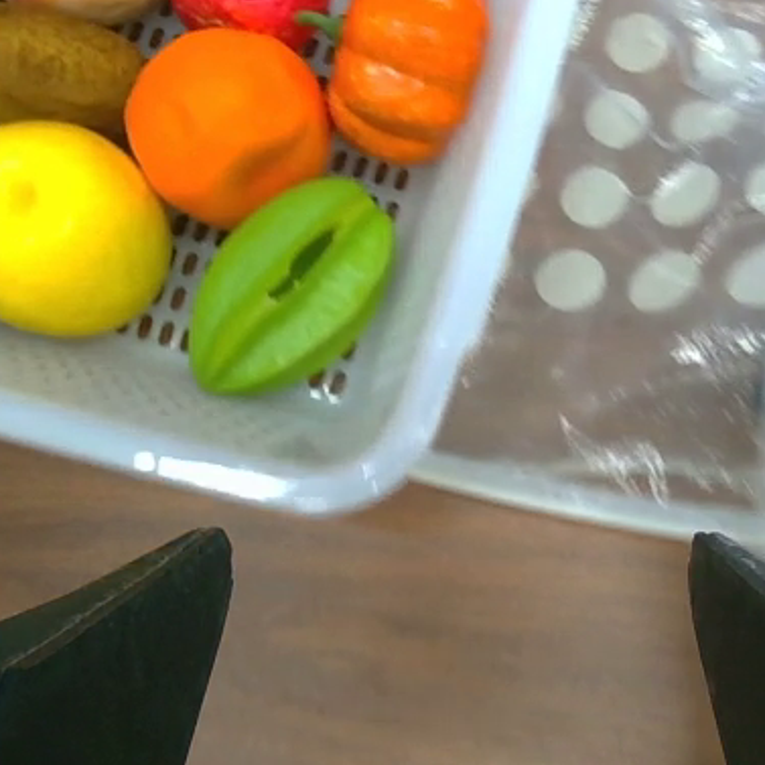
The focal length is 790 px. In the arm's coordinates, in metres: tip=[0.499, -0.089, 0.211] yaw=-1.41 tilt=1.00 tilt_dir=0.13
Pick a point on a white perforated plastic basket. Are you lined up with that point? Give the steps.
White perforated plastic basket: at (248, 451)
Where the gripper would land if it went straight down: (456, 551)
Offset right in the image ≈ -0.065 m
Offset up in the image ≈ 0.031 m
Image right, in the arm's axes = (cos(yaw), sin(yaw)) = (cos(-1.41), sin(-1.41)) = (0.160, -0.987)
Image up, in the arm's axes = (-sin(yaw), cos(yaw)) = (0.987, 0.160)
Move = offset right × image right + offset up × image up = -0.065 × (0.160, -0.987) + 0.031 × (0.987, 0.160) = (0.020, 0.069) m
New position = tip + move = (0.499, -0.089) + (0.020, 0.069) = (0.519, -0.020) m
Distance to move = √(0.020² + 0.069²) = 0.072 m
Lined up (within 0.02 m)? 0.072 ≥ 0.02, so no
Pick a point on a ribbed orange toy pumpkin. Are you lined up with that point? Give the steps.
Ribbed orange toy pumpkin: at (414, 31)
Where the gripper would land if it went straight down: (456, 551)
Offset right in the image ≈ -0.017 m
Offset up in the image ≈ 0.183 m
Image right, in the arm's axes = (cos(yaw), sin(yaw)) = (cos(-1.41), sin(-1.41)) = (0.160, -0.987)
Image up, in the arm's axes = (-sin(yaw), cos(yaw)) = (0.987, 0.160)
Move = offset right × image right + offset up × image up = -0.017 × (0.160, -0.987) + 0.183 × (0.987, 0.160) = (0.178, 0.046) m
New position = tip + move = (0.499, -0.089) + (0.178, 0.046) = (0.677, -0.043) m
Distance to move = √(0.178² + 0.046²) = 0.184 m
Lined up (within 0.02 m)? 0.184 ≥ 0.02, so no
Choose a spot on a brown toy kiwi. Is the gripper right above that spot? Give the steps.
Brown toy kiwi: at (27, 59)
Where the gripper would land if it went straight down: (456, 551)
Offset right in the image ≈ -0.159 m
Offset up in the image ≈ 0.177 m
Image right, in the arm's axes = (cos(yaw), sin(yaw)) = (cos(-1.41), sin(-1.41)) = (0.160, -0.987)
Image up, in the arm's axes = (-sin(yaw), cos(yaw)) = (0.987, 0.160)
Move = offset right × image right + offset up × image up = -0.159 × (0.160, -0.987) + 0.177 × (0.987, 0.160) = (0.149, 0.185) m
New position = tip + move = (0.499, -0.089) + (0.149, 0.185) = (0.648, 0.096) m
Distance to move = √(0.149² + 0.185²) = 0.238 m
Lined up (within 0.02 m)? 0.238 ≥ 0.02, so no
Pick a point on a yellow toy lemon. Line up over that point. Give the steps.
Yellow toy lemon: at (49, 222)
Where the gripper would land if it went straight down: (456, 551)
Offset right in the image ≈ -0.144 m
Offset up in the image ≈ 0.113 m
Image right, in the arm's axes = (cos(yaw), sin(yaw)) = (cos(-1.41), sin(-1.41)) = (0.160, -0.987)
Image up, in the arm's axes = (-sin(yaw), cos(yaw)) = (0.987, 0.160)
Move = offset right × image right + offset up × image up = -0.144 × (0.160, -0.987) + 0.113 × (0.987, 0.160) = (0.088, 0.160) m
New position = tip + move = (0.499, -0.089) + (0.088, 0.160) = (0.587, 0.071) m
Distance to move = √(0.088² + 0.160²) = 0.183 m
Lined up already (within 0.02 m)? 0.183 ≥ 0.02, so no
